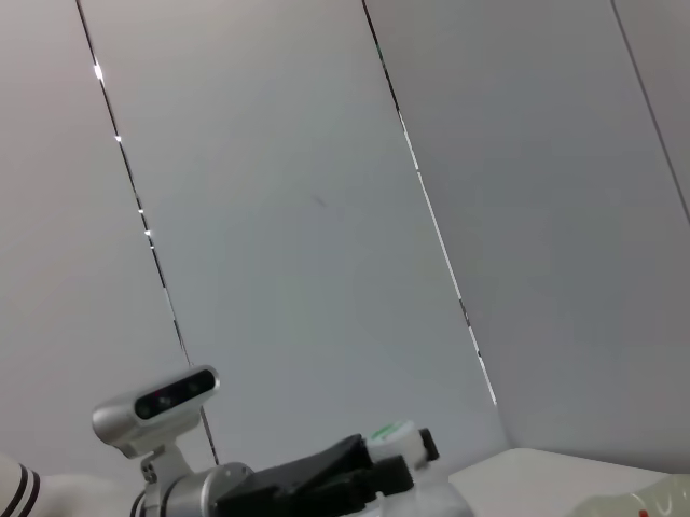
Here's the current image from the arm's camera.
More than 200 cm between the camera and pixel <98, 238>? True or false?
false
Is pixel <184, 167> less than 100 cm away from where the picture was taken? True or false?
true
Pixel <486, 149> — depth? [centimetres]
The depth is 80.5 cm.
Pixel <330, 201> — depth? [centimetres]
Approximately 89.8 cm.
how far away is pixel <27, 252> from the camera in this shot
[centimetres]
That's 78.0 cm.
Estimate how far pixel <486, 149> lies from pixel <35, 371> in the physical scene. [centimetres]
~59.9 cm
